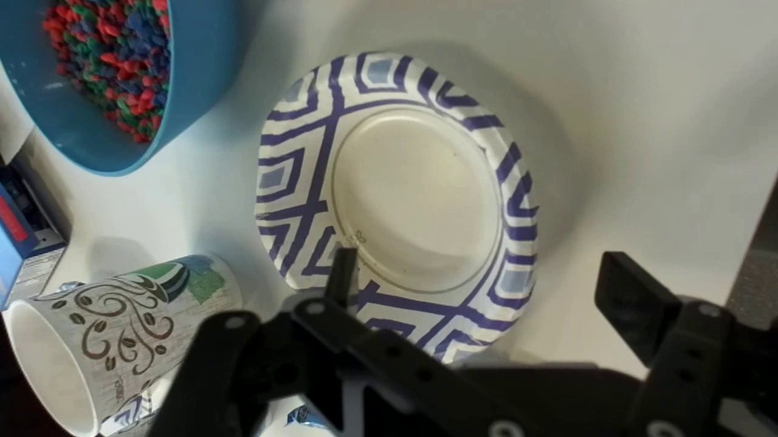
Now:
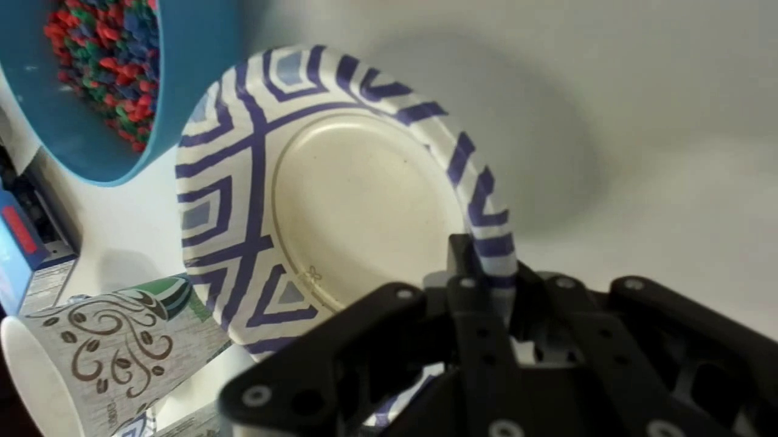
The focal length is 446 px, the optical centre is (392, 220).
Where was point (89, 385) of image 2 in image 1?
[98, 363]
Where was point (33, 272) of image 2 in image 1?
[23, 260]
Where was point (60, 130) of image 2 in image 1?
[60, 121]
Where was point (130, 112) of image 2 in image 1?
[133, 105]
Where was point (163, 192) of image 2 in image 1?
[162, 182]
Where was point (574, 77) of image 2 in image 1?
[545, 82]
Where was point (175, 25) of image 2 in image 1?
[183, 28]
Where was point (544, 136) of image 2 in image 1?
[519, 134]
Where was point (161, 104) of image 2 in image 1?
[170, 101]
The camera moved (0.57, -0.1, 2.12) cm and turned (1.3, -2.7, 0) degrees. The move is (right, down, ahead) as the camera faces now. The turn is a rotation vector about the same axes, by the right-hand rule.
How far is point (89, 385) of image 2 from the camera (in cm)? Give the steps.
Match in image 1: (98, 363)
Lens distortion: small
Without the rotation = (98, 363) rotated by (-1.3, 2.7, 0) degrees = (125, 370)
Parallax in x = 125 − 89 = 36 px
Pixels from centre = 125 − 392 = -267 px
Depth = (focal length × move right − pixels from centre × move ahead) / parallax = (446 × 0.57 − (-267) × 2.12) / 36 = (254.22 − (-566.04)) / 36 = 820.26 / 36 = 22.8 cm
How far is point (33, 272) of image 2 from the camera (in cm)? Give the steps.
Match in image 1: (23, 260)
Lens distortion: small
Without the rotation = (23, 260) rotated by (-1.3, 2.7, 0) degrees = (56, 269)
Parallax in x = 56 − 33 = 23 px
Pixels from centre = 56 − 392 = -336 px
Depth = (focal length × move right − pixels from centre × move ahead) / parallax = (446 × 0.57 − (-336) × 2.12) / 23 = (254.22 − (-712.32)) / 23 = 966.54 / 23 = 42.0 cm
